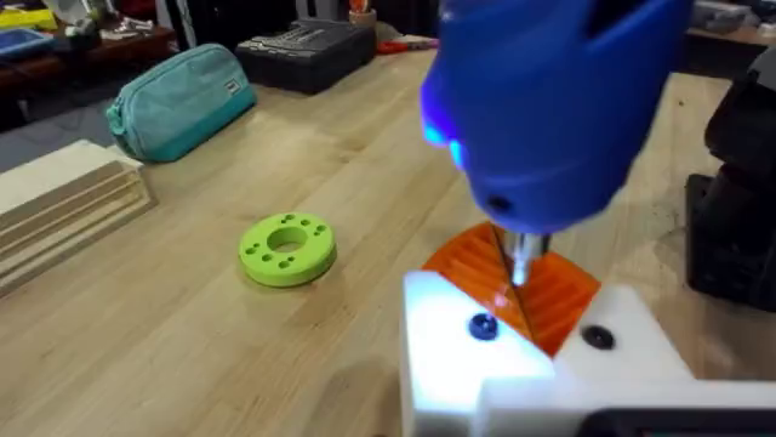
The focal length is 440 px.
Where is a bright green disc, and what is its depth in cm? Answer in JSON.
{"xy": [286, 244], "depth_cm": 43.6}
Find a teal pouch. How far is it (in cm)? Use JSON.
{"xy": [184, 98], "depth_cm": 58.7}
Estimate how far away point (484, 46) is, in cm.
8.0
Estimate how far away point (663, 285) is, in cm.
39.5
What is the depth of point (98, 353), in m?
0.34
